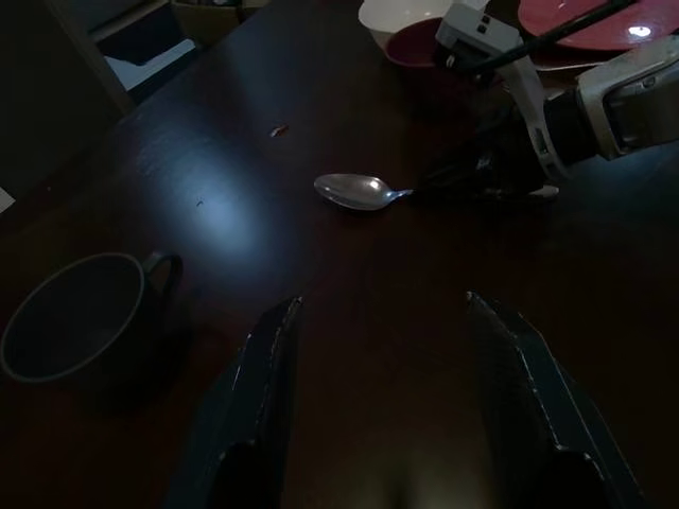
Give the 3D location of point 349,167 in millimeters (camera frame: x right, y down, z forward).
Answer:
(6, -85, 427)

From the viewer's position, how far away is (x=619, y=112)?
0.819ft

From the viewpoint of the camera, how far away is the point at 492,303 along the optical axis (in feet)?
0.333

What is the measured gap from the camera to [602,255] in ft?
0.957

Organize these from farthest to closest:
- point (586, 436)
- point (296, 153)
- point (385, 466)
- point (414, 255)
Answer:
1. point (296, 153)
2. point (414, 255)
3. point (385, 466)
4. point (586, 436)

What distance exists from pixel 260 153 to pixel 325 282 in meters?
0.207

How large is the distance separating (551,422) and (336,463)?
0.202 metres

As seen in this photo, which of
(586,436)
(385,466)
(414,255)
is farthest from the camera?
(414,255)

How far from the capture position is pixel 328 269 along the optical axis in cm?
34.2

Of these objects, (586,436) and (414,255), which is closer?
(586,436)

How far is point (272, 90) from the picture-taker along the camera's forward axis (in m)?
0.565

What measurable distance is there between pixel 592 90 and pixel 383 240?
6.72 inches

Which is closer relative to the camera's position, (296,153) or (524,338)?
(524,338)

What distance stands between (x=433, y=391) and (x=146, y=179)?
1.285ft

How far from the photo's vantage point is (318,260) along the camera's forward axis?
35.2 centimetres

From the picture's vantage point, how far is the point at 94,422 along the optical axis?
0.960 feet

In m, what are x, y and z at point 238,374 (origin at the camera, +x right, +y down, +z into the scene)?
(-0.018, 0.021, 0.076)

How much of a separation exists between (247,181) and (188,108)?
0.678ft

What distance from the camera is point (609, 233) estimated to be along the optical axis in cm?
30.1

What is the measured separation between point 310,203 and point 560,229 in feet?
0.689

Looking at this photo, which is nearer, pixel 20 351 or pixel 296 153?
pixel 20 351

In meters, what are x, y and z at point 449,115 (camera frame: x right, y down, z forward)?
(0.109, -0.141, 0.443)

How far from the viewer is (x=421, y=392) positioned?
25.8cm
